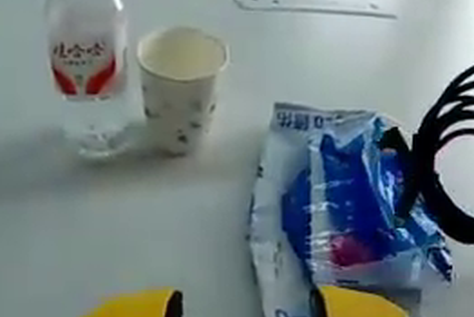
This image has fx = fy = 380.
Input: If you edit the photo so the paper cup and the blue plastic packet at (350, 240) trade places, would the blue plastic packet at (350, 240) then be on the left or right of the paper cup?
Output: Left
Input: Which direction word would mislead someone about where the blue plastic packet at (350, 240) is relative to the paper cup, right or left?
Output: Left
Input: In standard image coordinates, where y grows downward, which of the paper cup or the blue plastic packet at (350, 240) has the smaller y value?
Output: The paper cup
